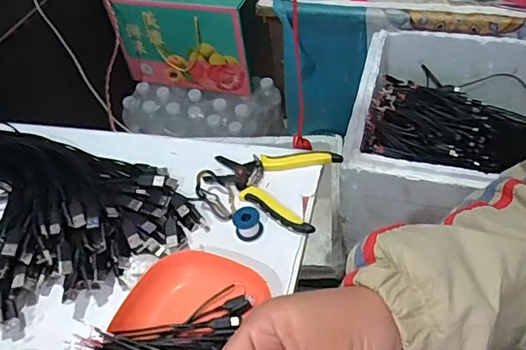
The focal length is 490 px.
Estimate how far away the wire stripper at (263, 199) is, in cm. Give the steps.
Opposite edges: (214, 158), (342, 158)
True size ≈ 15.7 cm
Size in the image = 342 − 214 = 128 px
Depth = focal length × true size / size in the image = 490 × 15.7 / 128 = 60.1 cm
